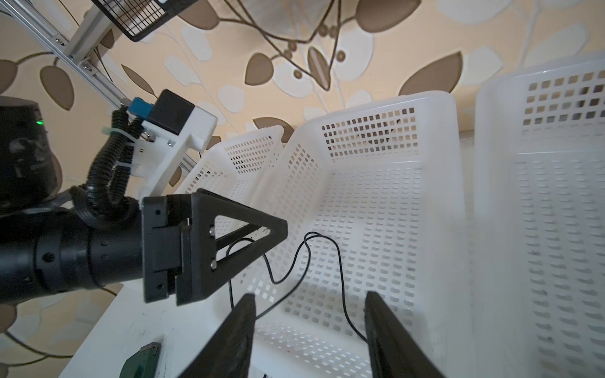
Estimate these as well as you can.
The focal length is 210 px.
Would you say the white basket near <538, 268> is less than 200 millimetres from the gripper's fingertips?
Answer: No
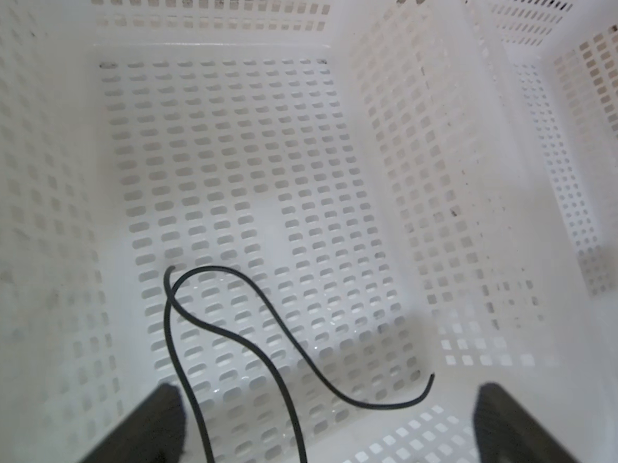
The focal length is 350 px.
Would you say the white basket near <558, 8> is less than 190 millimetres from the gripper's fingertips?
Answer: No
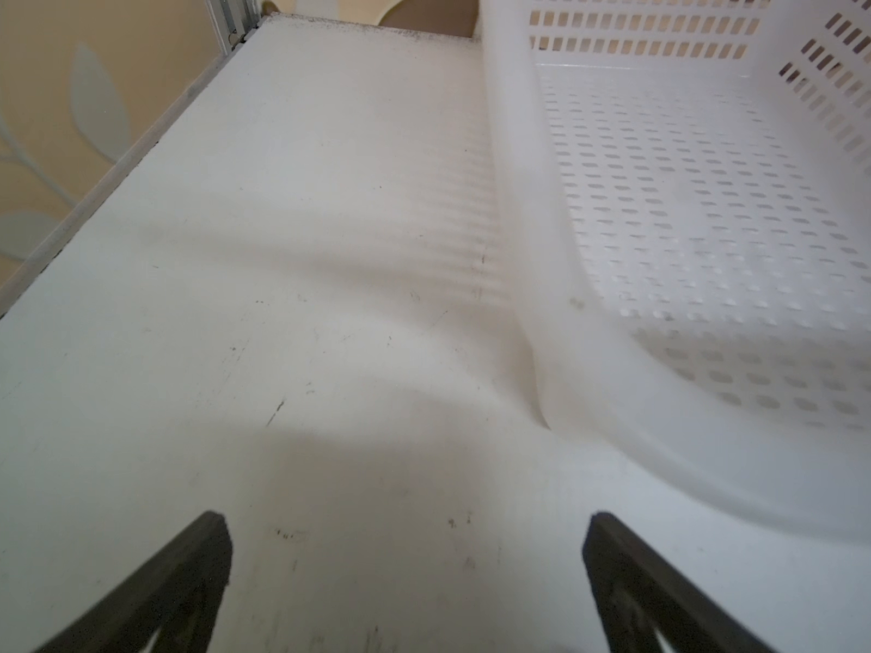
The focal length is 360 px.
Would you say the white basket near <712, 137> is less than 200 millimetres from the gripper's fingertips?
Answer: No
